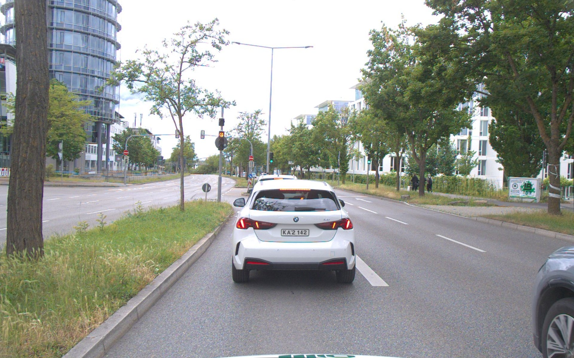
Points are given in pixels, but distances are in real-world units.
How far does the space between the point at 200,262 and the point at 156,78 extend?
24.9 feet

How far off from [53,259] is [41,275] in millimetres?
378

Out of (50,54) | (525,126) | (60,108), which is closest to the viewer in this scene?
(50,54)

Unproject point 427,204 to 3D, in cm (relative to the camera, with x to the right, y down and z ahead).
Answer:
(754, 150, 2685)

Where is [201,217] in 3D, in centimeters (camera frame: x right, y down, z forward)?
(-269, 118, 1439)

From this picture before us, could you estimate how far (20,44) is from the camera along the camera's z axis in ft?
20.3

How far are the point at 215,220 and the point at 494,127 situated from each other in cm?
2572

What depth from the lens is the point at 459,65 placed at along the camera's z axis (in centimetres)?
2010

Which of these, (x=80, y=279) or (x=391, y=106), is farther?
(x=391, y=106)

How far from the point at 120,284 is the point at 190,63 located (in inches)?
441

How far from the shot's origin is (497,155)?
3388 centimetres

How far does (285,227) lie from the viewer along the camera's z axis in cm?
650

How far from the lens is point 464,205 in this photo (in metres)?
26.6

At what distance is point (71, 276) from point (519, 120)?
3595cm

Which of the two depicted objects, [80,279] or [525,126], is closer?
[80,279]

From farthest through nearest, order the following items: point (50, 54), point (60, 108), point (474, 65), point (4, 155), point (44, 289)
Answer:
point (4, 155), point (60, 108), point (474, 65), point (50, 54), point (44, 289)

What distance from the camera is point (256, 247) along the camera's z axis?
648cm

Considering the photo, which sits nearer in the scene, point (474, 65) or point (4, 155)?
point (474, 65)

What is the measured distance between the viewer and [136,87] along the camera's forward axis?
45.9 ft

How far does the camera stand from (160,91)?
16444 mm

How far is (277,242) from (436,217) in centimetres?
1421

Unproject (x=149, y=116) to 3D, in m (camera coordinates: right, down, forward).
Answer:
(-4.94, -1.97, 16.72)

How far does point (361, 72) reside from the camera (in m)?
32.0
